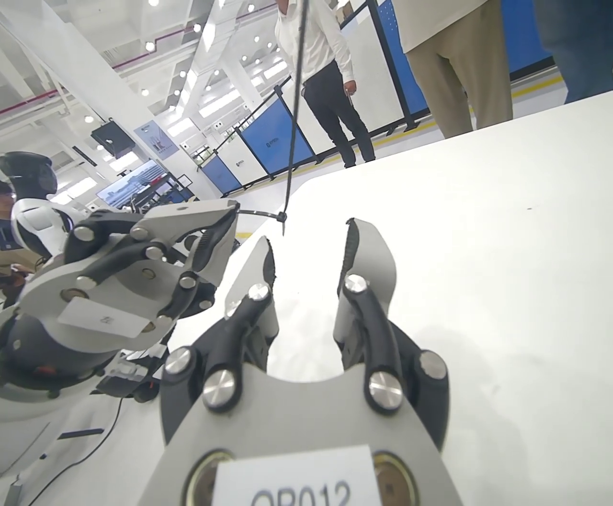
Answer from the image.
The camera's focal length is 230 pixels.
estimated 3D distance, the surface at x=379, y=124 to the surface at x=426, y=40	5 ft
the surface at x=392, y=48 observed depth	6 ft
the surface at x=379, y=124 depth	8 ft
less depth (the surface at x=415, y=109 vs the surface at x=182, y=91)	the surface at x=415, y=109
the surface at x=106, y=271-the surface at x=435, y=393 closer to camera	the surface at x=435, y=393
